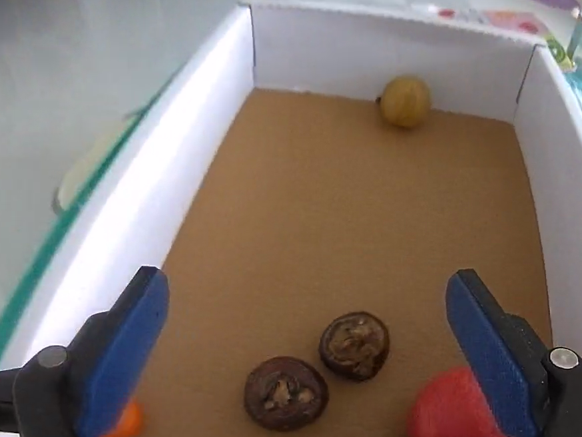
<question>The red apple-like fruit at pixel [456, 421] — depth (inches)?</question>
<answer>6 inches</answer>
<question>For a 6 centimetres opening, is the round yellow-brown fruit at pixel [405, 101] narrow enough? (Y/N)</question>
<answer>Y</answer>
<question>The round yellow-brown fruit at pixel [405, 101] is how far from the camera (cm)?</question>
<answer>36 centimetres</answer>
